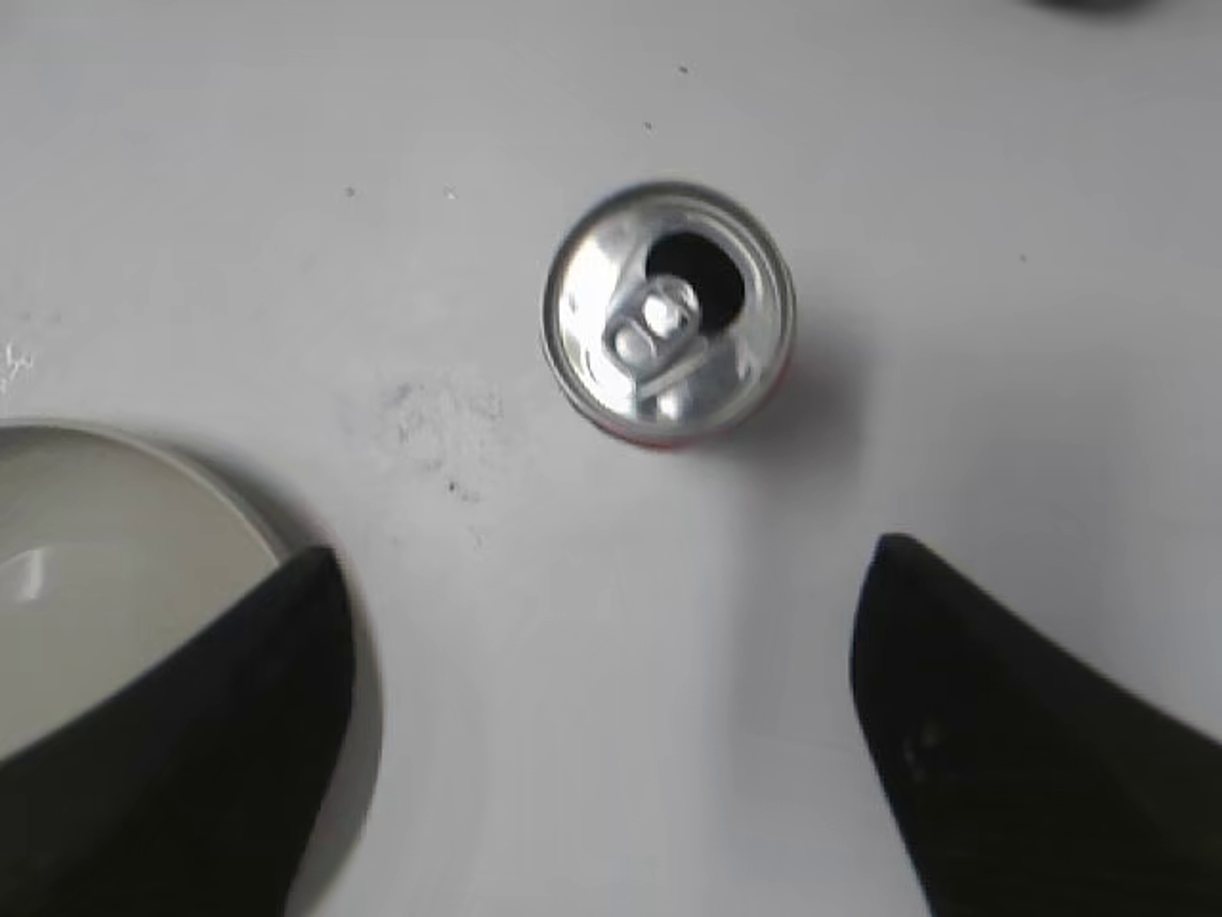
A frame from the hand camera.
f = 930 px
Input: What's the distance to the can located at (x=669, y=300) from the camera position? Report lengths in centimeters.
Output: 19.0
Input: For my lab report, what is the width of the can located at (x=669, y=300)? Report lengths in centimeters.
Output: 5.3
